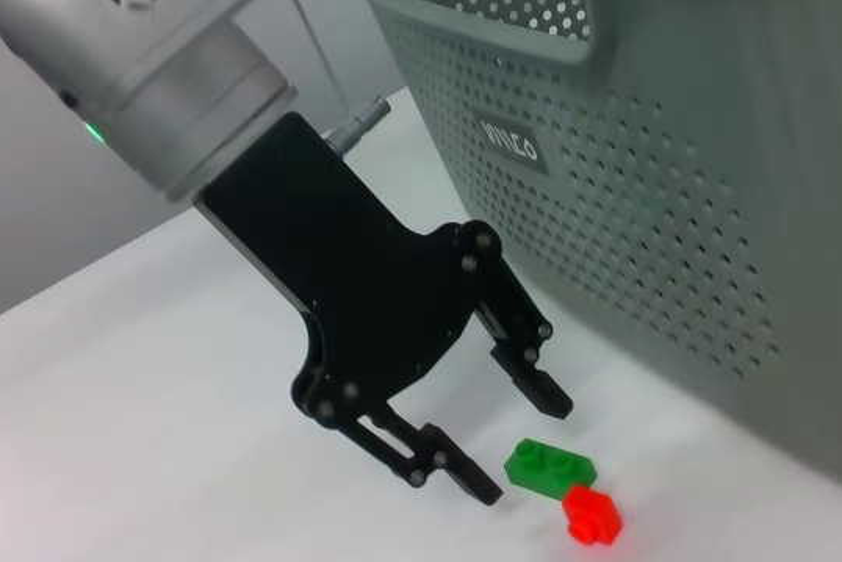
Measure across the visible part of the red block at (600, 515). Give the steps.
Physical span ≈ 1.8 cm
Endpoints: (567, 515), (620, 515)
Apparent span = 620 - 567 = 53 px
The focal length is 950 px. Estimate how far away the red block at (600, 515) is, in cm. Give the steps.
Depth = focal length × physical span / apparent span = 950 × 1.8 / 53 = 32.3 cm
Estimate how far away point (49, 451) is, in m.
0.515
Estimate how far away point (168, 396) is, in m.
0.515
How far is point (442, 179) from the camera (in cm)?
61.1
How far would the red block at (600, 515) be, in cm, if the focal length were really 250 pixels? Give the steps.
Depth = focal length × physical span / apparent span = 250 × 1.8 / 53 = 8.5 cm
